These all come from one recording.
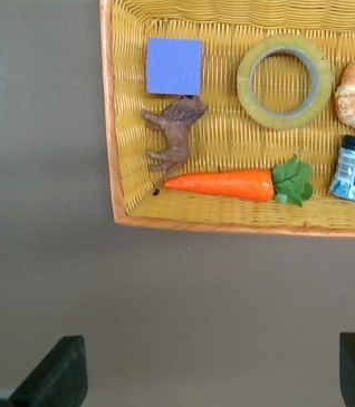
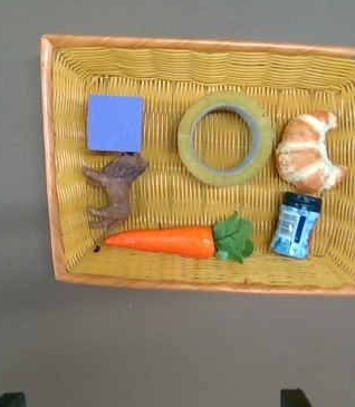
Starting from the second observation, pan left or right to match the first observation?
left

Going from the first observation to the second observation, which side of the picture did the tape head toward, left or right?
left

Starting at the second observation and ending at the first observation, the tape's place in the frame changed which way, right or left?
right

